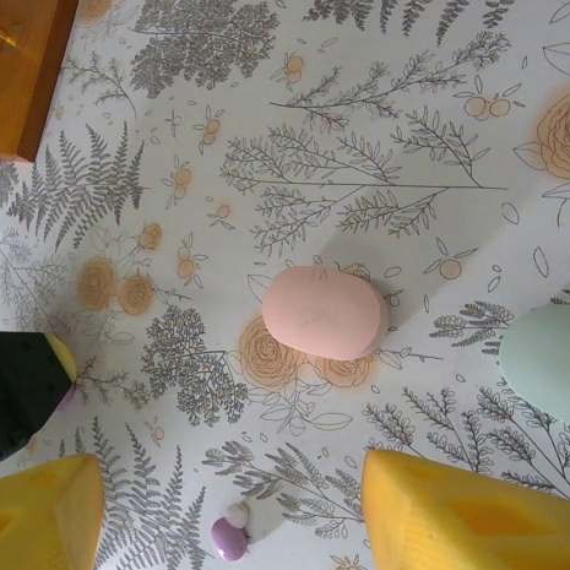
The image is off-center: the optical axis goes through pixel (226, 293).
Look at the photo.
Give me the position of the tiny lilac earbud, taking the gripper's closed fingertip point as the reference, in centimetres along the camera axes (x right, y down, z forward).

(0.0, 8.9, 15.2)

